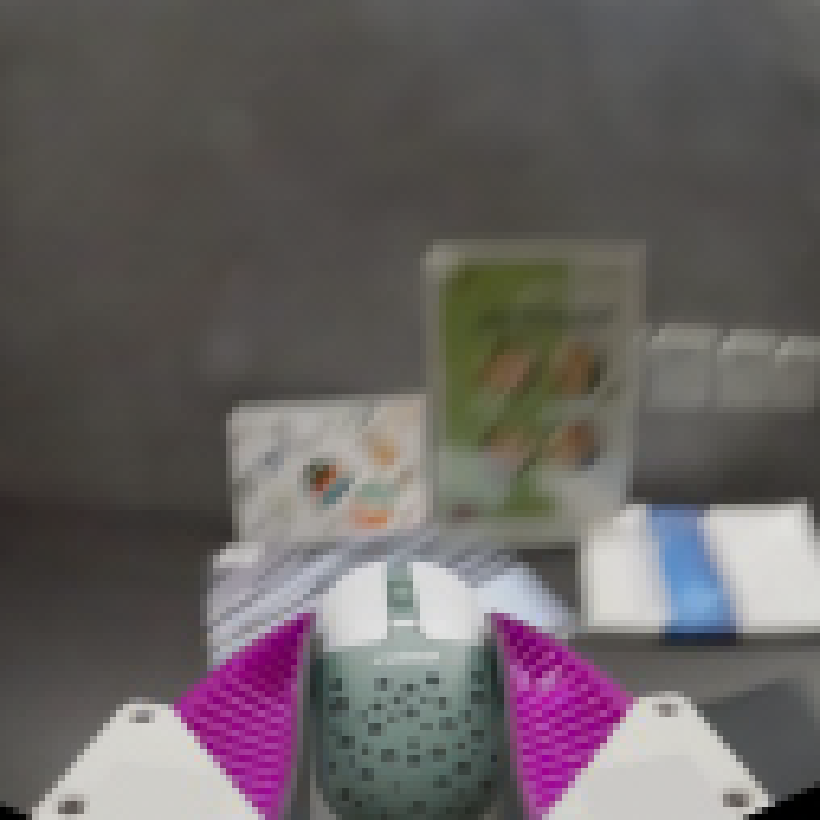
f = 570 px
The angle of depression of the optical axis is 18 deg.
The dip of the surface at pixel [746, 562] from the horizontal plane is 2 deg.
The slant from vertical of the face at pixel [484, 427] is 1 deg.
